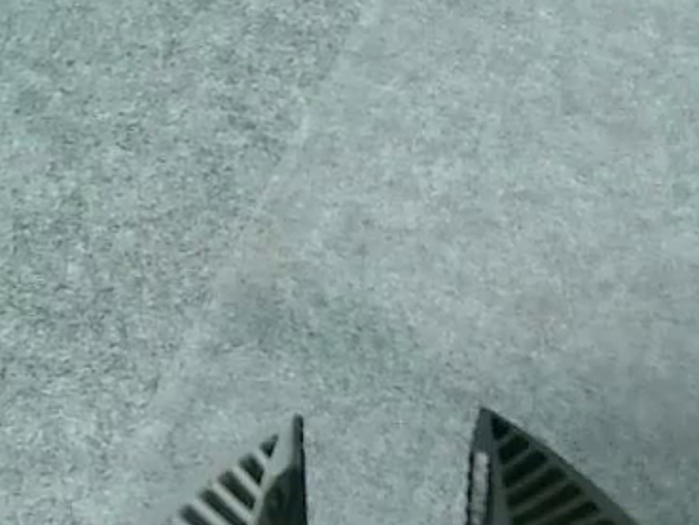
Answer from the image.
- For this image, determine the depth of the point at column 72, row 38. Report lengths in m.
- About 0.327 metres
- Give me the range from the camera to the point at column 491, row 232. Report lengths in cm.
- About 29.0 centimetres
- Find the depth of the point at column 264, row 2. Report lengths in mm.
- About 326 millimetres
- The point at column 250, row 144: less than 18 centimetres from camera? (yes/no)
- No
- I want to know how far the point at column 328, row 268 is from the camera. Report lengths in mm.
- About 290 millimetres
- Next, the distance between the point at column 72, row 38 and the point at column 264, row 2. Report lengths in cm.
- About 7.2 centimetres
